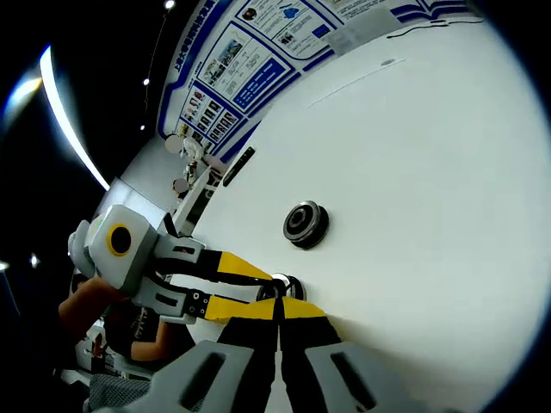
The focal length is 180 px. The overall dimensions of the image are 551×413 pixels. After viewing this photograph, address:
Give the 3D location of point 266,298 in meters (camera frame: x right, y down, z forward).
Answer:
(-0.010, 0.069, 0.137)

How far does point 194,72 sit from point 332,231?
298.4 centimetres

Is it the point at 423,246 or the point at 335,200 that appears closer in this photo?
the point at 423,246

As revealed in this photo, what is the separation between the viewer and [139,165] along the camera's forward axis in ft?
10.423

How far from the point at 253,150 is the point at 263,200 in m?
0.323

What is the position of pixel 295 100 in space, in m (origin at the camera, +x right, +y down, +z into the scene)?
(0.064, -0.436, 0.605)

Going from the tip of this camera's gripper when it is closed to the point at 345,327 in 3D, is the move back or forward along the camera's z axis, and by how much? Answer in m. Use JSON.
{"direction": "back", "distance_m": 0.030}

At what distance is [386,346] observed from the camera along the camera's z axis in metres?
0.069

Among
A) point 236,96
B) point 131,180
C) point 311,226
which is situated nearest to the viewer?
point 311,226

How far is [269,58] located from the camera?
5.111 feet

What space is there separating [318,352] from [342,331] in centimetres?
5.5

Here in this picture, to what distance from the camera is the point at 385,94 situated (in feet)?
0.653

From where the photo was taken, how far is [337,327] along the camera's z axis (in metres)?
0.099

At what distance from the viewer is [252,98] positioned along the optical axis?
2136 mm

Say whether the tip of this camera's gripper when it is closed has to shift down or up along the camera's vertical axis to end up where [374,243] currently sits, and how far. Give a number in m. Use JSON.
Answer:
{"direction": "up", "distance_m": 0.040}

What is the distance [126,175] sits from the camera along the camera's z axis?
3.003 metres

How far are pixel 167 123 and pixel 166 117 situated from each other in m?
0.170

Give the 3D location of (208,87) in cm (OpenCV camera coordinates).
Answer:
(-103.7, -185.9, 207.5)

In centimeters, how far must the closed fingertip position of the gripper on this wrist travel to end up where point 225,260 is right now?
5.6

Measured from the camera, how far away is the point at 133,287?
0.374ft

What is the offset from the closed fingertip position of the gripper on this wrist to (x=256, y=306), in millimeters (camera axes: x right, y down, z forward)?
(-16, -11, -37)

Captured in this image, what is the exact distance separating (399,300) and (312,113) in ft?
1.353

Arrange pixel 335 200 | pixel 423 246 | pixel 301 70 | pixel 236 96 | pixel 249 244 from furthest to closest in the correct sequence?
pixel 236 96 → pixel 301 70 → pixel 249 244 → pixel 335 200 → pixel 423 246

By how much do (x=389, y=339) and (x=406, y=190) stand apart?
0.105 meters

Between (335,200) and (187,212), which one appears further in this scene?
(187,212)

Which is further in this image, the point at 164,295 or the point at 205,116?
the point at 205,116

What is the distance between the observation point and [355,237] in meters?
0.132
